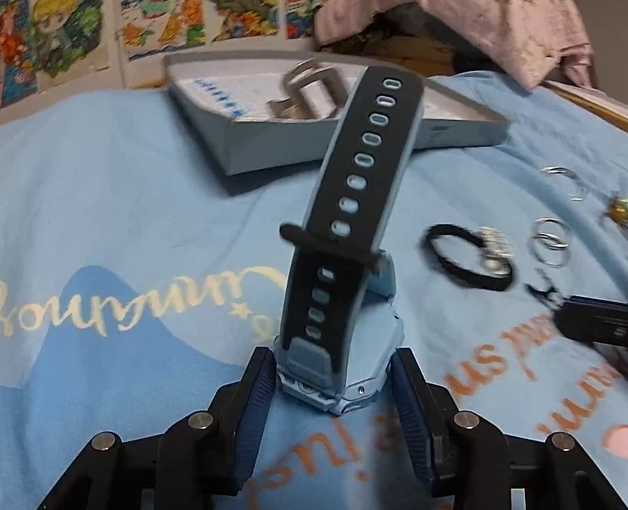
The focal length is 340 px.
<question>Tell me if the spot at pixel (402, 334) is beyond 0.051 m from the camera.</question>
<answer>yes</answer>
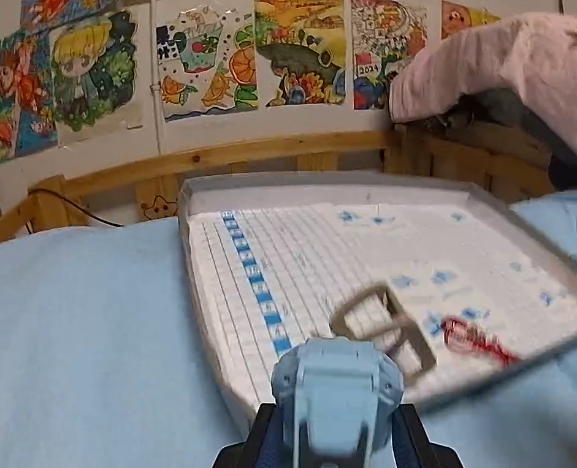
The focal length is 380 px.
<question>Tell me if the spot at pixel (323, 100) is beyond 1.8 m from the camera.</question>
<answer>no</answer>
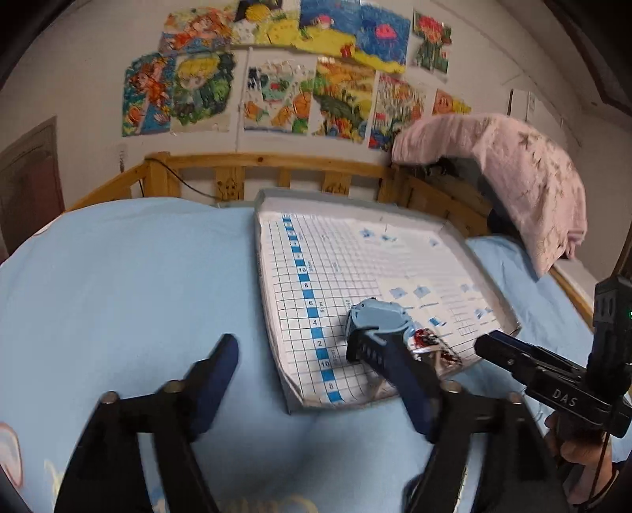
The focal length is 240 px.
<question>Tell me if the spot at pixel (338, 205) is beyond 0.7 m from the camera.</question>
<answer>no</answer>
